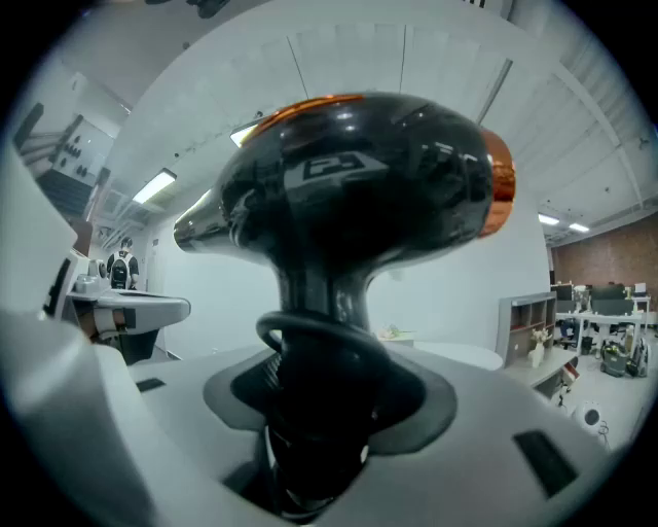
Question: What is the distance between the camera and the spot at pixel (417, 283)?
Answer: 106.4 centimeters

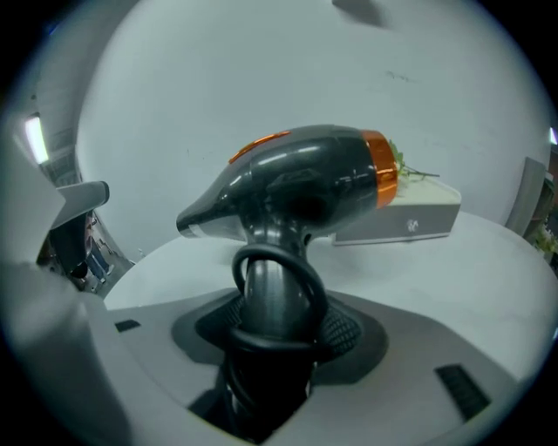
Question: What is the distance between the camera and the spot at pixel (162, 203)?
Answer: 42.3 centimeters

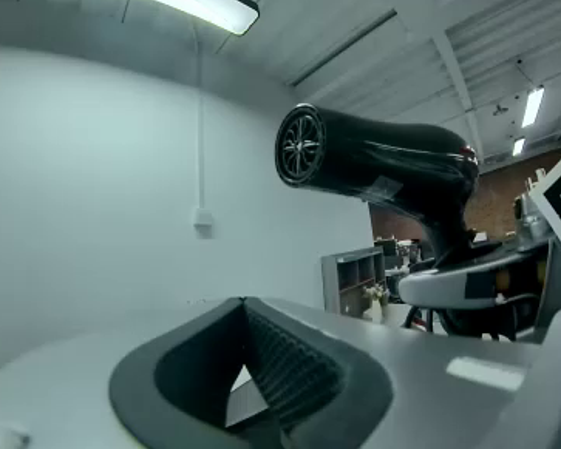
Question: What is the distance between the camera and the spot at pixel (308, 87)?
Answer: 187.9 centimeters

